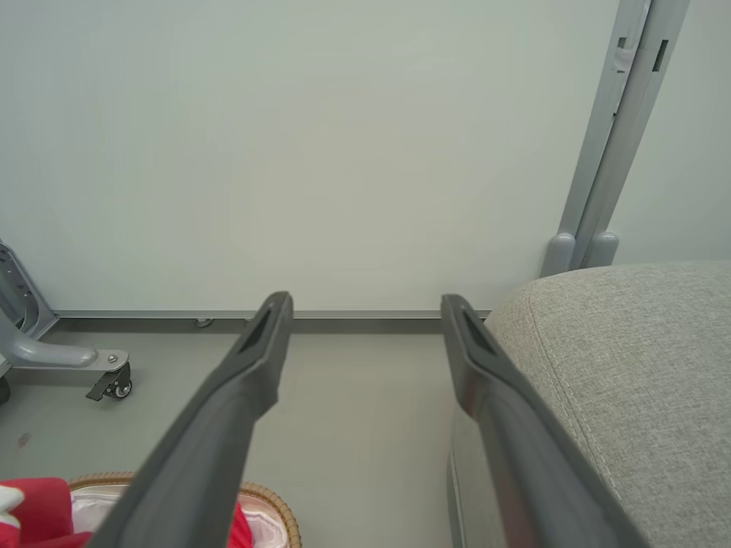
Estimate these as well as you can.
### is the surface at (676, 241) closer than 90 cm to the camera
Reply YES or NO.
YES

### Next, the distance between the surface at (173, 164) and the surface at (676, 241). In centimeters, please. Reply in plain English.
About 79.1 cm apart.

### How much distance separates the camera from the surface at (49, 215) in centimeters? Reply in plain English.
59.4 cm, roughly.

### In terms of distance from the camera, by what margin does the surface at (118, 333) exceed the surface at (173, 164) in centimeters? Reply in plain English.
My estimate is 23.0 cm.

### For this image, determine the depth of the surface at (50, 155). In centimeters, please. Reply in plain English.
I'd say 53.6 cm.

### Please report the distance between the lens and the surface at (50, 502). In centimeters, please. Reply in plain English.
Roughly 23.4 cm from the viewpoint.

